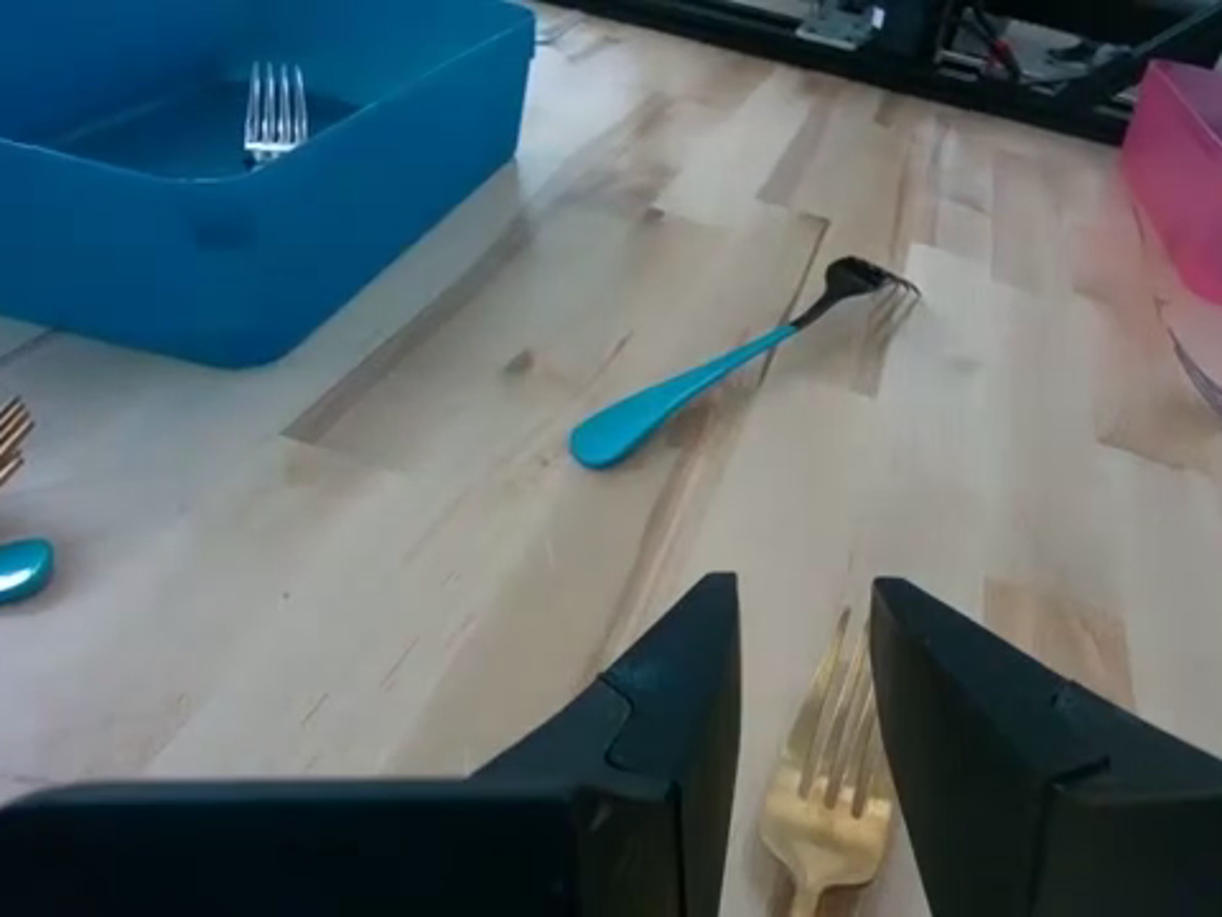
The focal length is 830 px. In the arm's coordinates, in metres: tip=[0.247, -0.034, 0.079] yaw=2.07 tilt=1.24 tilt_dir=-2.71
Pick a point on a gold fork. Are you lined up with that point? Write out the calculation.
Gold fork: pixel (831, 798)
Where the gripper would land if it went straight down: (695, 907)
Offset right in the picture: about 0.029 m
Offset up in the picture: about 0.023 m
Picture right, in the arm's axes = (cos(yaw), sin(yaw)) = (cos(2.07), sin(2.07)) = (-0.479, 0.878)
Picture up, in the arm's axes = (-sin(yaw), cos(yaw)) = (-0.878, -0.479)
Move = offset right * picture right + offset up * picture up = 0.029 * (-0.479, 0.878) + 0.023 * (-0.878, -0.479) = (-0.034, 0.014) m
New position = tip + move = (0.247, -0.034) + (-0.034, 0.014) = (0.213, -0.020) m
Distance to move = sqrt((-0.034)^2 + 0.014^2) = 0.037 m
Lined up (within 0.02 m)? 0.037 >= 0.02, so no
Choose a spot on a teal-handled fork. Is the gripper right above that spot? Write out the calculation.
Teal-handled fork: pixel (627, 421)
Where the gripper would land if it went straight down: (695, 907)
Offset right in the picture: about -0.030 m
Offset up in the picture: about 0.148 m
Picture right, in the arm's axes = (cos(yaw), sin(yaw)) = (cos(2.07), sin(2.07)) = (-0.479, 0.878)
Picture up, in the arm's axes = (-sin(yaw), cos(yaw)) = (-0.878, -0.479)
Move = offset right * picture right + offset up * picture up = -0.030 * (-0.479, 0.878) + 0.148 * (-0.878, -0.479) = (-0.116, -0.097) m
New position = tip + move = (0.247, -0.034) + (-0.116, -0.097) = (0.131, -0.131) m
Distance to move = sqrt((-0.116)^2 + (-0.097)^2) = 0.151 m
Lined up (within 0.02 m)? 0.151 >= 0.02, so no
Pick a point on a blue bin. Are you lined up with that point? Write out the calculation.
Blue bin: pixel (100, 227)
Where the gripper would land if it went straight down: (695, 907)
Offset right in the picture: about -0.185 m
Offset up in the picture: about 0.150 m
Picture right, in the arm's axes = (cos(yaw), sin(yaw)) = (cos(2.07), sin(2.07)) = (-0.479, 0.878)
Picture up, in the arm's axes = (-sin(yaw), cos(yaw)) = (-0.878, -0.479)
Move = offset right * picture right + offset up * picture up = -0.185 * (-0.479, 0.878) + 0.150 * (-0.878, -0.479) = (-0.043, -0.234) m
New position = tip + move = (0.247, -0.034) + (-0.043, -0.234) = (0.204, -0.268) m
Distance to move = sqrt((-0.043)^2 + (-0.234)^2) = 0.238 m
Lined up (within 0.02 m)? 0.238 >= 0.02, so no
